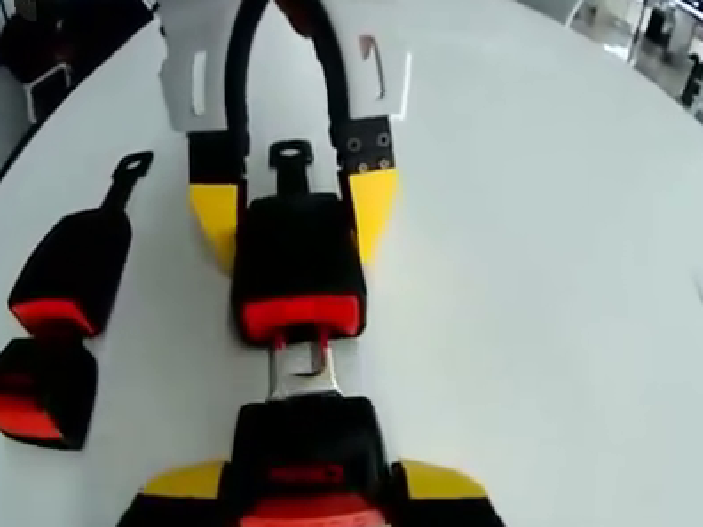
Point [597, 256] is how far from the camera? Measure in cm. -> 20.3 centimetres
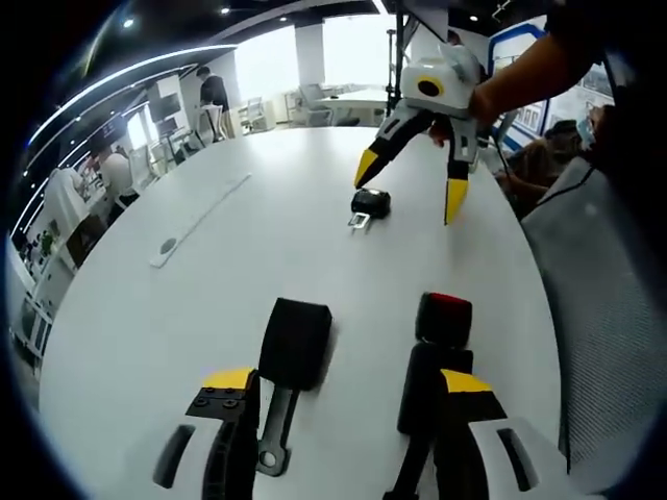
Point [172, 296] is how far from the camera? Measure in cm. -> 23.4 centimetres
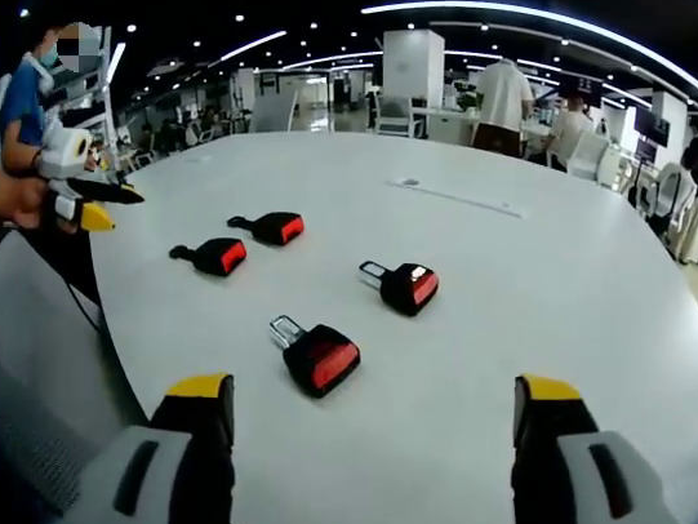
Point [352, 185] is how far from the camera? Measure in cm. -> 57.5 centimetres
